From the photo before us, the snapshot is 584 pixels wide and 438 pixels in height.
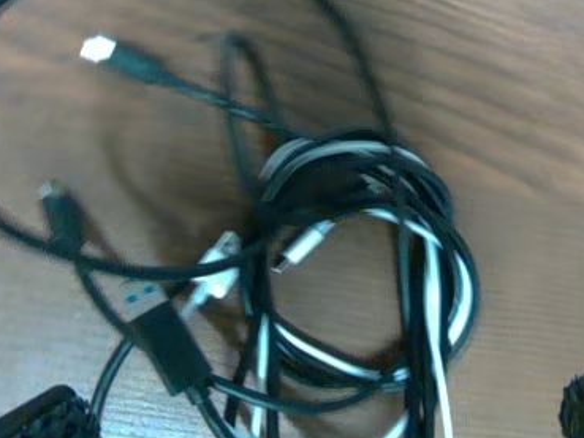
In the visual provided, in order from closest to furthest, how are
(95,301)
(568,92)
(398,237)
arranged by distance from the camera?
(95,301), (398,237), (568,92)

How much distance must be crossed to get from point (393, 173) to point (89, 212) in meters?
0.124

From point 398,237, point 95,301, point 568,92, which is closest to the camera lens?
point 95,301

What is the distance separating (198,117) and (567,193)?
7.09 inches

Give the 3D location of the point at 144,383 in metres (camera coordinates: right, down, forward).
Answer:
(-0.056, 0.064, 0.200)

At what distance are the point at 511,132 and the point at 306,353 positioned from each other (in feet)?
0.478

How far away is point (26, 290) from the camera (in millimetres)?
199

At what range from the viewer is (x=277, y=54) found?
231 millimetres

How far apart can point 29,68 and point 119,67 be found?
3.4cm

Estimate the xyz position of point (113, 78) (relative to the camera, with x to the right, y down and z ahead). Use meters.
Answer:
(-0.073, -0.058, 0.217)

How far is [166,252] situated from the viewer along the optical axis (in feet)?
0.688

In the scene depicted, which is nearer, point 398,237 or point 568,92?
point 398,237

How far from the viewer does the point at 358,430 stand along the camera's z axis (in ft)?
0.693

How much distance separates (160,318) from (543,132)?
0.200 m

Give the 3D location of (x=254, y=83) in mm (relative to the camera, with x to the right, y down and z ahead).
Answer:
(-16, -59, 227)

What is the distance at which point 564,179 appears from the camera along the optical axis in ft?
0.810

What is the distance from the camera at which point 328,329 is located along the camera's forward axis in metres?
0.216

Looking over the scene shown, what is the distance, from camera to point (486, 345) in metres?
0.227

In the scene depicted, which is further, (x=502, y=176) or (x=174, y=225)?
(x=502, y=176)

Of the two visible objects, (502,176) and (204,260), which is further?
(502,176)

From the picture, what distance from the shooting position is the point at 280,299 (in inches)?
8.43

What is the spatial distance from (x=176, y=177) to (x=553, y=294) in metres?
0.181

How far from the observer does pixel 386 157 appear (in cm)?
21.7
